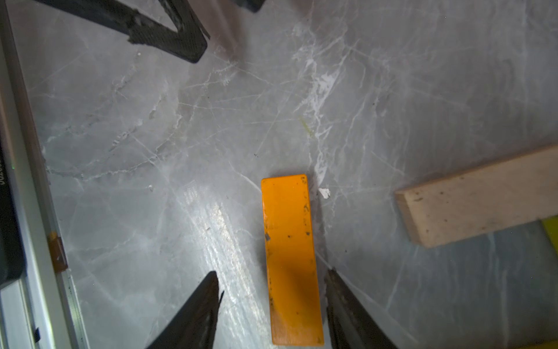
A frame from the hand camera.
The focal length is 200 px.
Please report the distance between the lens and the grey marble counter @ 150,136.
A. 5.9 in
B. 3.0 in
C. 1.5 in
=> A
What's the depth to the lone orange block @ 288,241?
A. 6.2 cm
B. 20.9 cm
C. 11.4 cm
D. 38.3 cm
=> C
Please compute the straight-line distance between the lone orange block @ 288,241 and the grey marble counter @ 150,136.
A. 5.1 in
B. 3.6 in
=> A
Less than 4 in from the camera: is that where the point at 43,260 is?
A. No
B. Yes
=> A
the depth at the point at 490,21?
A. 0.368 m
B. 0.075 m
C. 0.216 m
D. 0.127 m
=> D
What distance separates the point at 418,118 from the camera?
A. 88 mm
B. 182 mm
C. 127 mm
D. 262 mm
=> C
